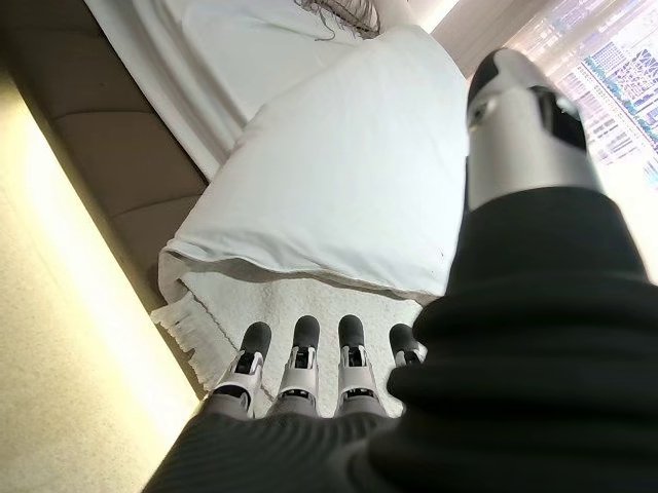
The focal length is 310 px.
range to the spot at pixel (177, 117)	61 centimetres.
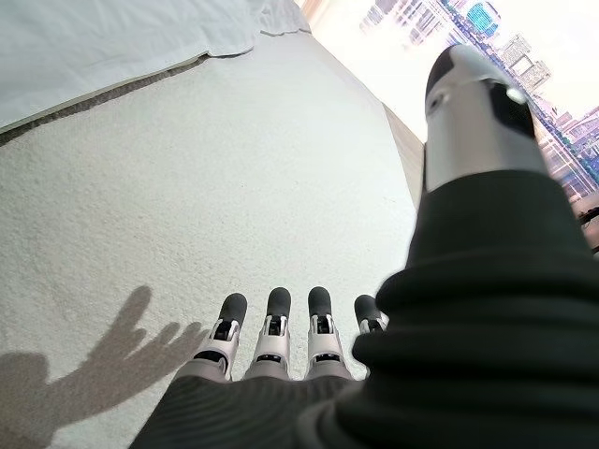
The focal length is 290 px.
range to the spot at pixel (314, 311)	13 centimetres.
